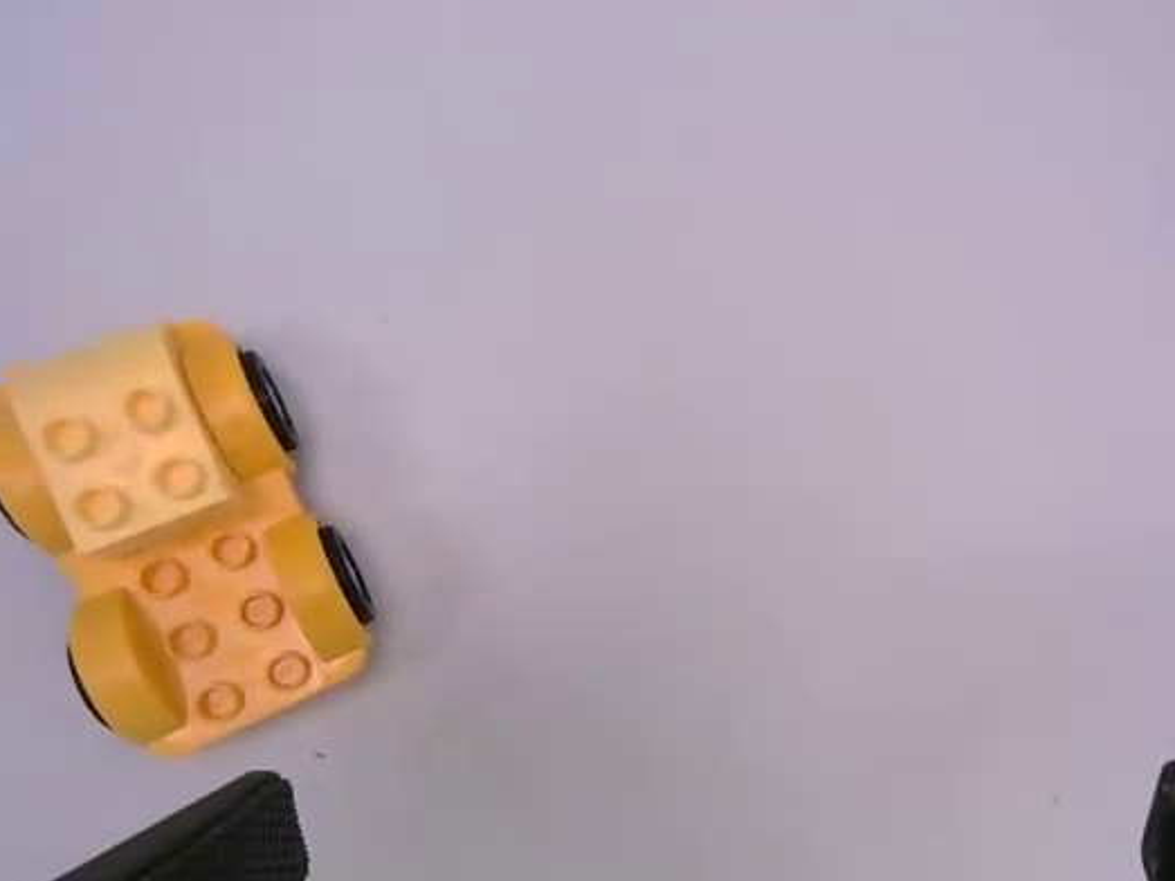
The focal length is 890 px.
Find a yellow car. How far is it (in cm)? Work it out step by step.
Location: (144, 446)
Opposite edges: (93, 347), (259, 721)
Size in the image = √((259 - 93)² + (721 - 347)²) = 409 px
Real size ≈ 9.2 cm
Depth = focal length · real size / size in the image = 890 · 9.2 / 409 = 20.0 cm
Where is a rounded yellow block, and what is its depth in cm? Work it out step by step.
Location: (120, 659)
Opposite edges: (90, 599), (158, 736)
Size in the image = √((158 - 90)² + (736 - 599)²) = 153 px
Real size ≈ 3.4 cm
Depth = focal length · real size / size in the image = 890 · 3.4 / 153 = 19.8 cm
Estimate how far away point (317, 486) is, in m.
0.23
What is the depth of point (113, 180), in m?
0.23
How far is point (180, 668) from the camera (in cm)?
20.2
